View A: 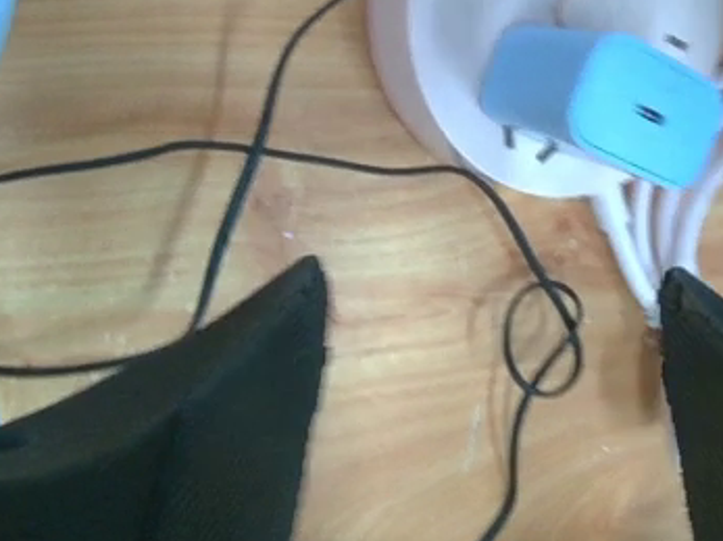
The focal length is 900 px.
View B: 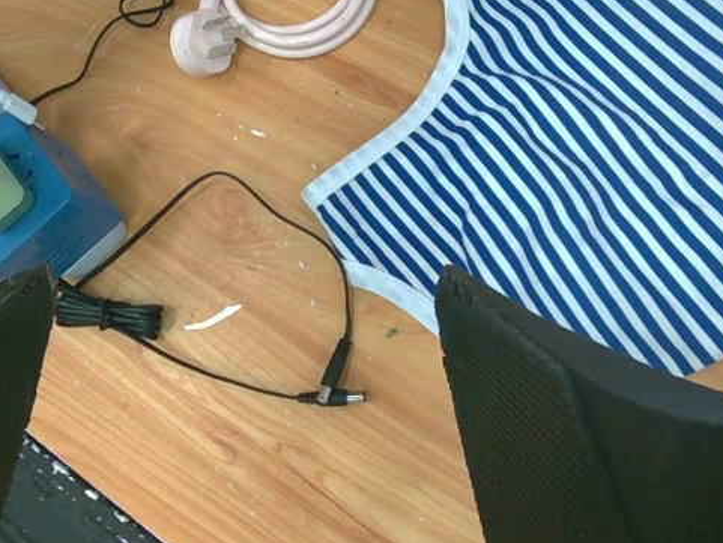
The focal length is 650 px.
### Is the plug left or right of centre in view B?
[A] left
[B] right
[A] left

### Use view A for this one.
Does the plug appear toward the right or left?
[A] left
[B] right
[B] right

